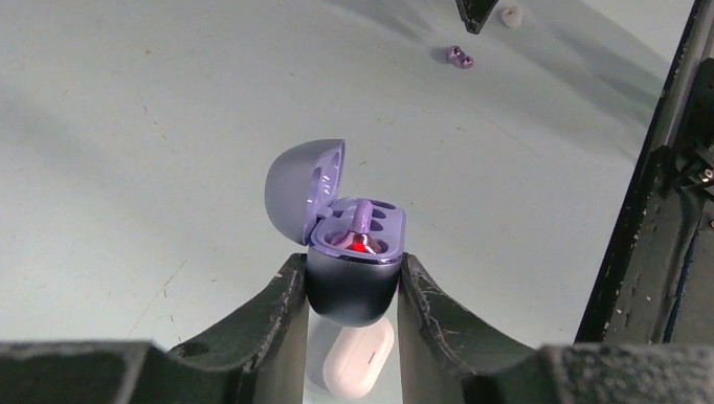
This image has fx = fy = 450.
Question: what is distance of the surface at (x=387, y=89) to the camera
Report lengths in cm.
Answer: Approximately 44.2 cm.

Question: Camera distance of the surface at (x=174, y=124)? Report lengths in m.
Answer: Somewhere near 0.379 m.

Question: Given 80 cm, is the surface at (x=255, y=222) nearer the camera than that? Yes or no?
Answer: Yes

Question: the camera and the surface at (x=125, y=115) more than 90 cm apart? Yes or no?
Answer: No

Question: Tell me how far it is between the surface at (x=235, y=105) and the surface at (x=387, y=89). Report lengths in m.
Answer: It comes to 0.146 m.

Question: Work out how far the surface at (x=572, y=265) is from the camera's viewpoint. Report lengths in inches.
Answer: 16.5 in.

